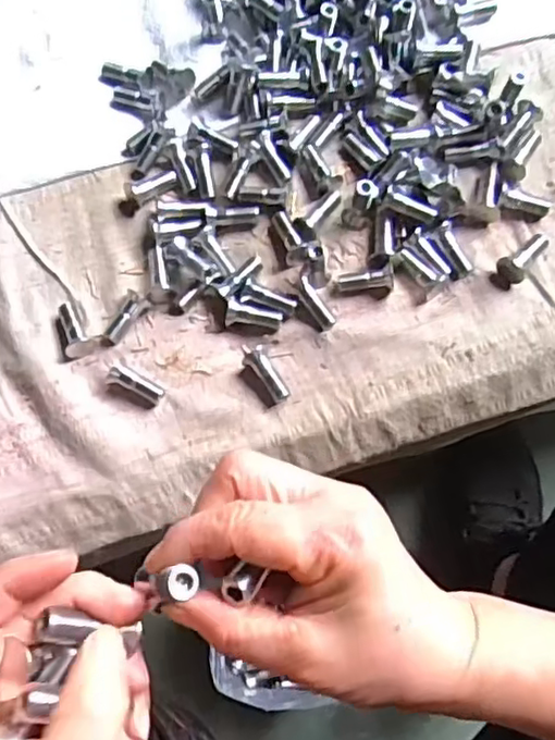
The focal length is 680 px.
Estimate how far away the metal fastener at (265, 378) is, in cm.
42.2
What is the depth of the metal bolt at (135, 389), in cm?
42.5
